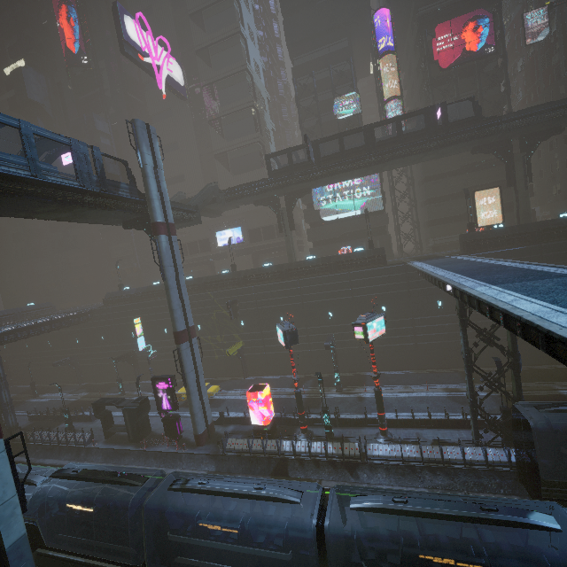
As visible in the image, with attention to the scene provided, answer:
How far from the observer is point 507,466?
671 inches

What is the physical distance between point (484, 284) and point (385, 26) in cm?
4855

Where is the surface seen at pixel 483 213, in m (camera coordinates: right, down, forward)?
(26.84, -9.46, 38.09)

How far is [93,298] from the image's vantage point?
6406 cm

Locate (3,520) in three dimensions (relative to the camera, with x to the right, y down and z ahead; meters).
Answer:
(-11.47, 9.70, 11.60)

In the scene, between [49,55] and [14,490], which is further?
[49,55]

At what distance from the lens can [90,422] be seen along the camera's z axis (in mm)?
32375

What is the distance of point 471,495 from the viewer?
1606 cm

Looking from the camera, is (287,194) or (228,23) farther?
(228,23)

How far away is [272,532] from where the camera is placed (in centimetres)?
1209

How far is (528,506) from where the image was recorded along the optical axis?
15.0 metres

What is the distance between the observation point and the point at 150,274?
193 ft

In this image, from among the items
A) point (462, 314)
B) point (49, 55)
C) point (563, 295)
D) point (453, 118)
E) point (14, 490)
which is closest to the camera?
point (563, 295)

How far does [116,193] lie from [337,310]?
24.5m

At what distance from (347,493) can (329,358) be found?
1703cm

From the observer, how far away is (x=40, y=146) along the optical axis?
62.8 feet

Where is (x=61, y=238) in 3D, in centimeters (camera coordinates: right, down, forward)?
(-4690, -945, 5991)

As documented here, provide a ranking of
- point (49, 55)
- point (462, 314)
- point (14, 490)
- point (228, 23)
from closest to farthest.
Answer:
1. point (14, 490)
2. point (462, 314)
3. point (228, 23)
4. point (49, 55)

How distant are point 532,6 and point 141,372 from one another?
7849cm

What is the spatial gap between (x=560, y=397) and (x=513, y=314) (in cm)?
2371

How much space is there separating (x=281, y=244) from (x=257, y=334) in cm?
1914

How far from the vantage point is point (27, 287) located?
6994cm

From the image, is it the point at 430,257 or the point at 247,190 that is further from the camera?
the point at 247,190
